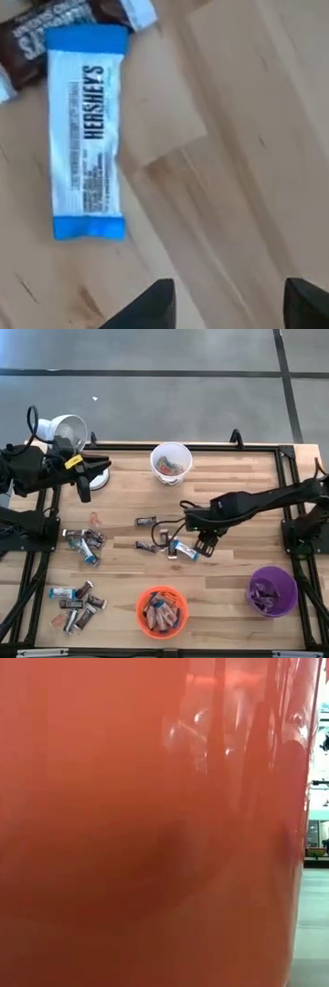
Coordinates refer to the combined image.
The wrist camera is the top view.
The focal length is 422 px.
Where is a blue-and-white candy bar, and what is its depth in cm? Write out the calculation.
Position in the image: (85, 126)
Endpoints: (86, 25), (86, 237)
Span in pixels = 237 - 25 = 212 px
True span ≈ 9.1 cm
Distance = focal length * true span / span in pixels = 422 * 9.1 / 212 = 18.1 cm
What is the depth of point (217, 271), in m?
0.21
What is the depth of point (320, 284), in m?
0.21
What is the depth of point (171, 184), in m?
0.20
